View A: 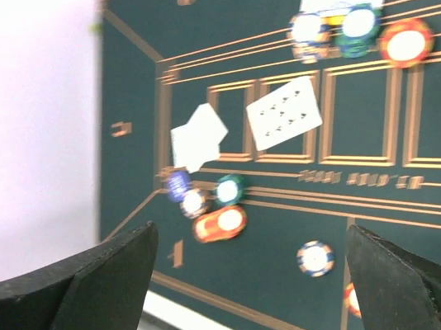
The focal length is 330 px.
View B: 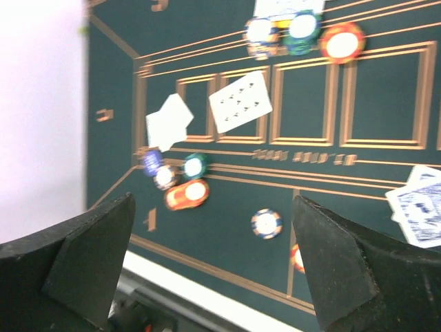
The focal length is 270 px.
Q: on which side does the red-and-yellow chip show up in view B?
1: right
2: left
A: 1: right
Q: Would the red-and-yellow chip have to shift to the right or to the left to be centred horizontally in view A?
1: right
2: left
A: 2: left
